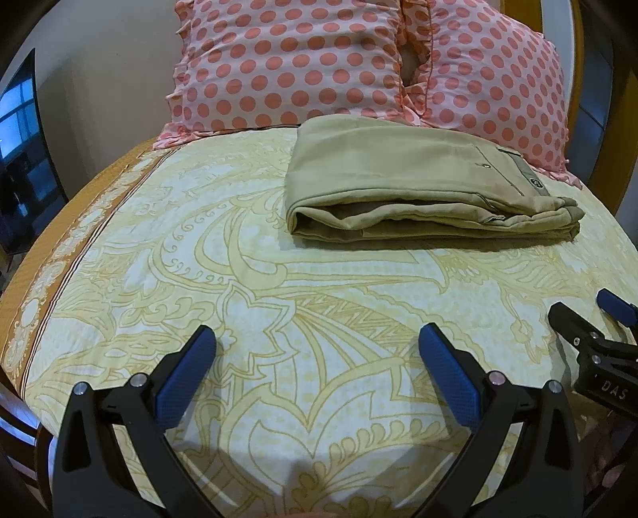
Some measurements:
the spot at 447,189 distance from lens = 15 cm.
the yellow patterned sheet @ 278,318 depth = 12 cm.
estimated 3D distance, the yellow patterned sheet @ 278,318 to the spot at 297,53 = 41 cm.
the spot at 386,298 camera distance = 13 cm.
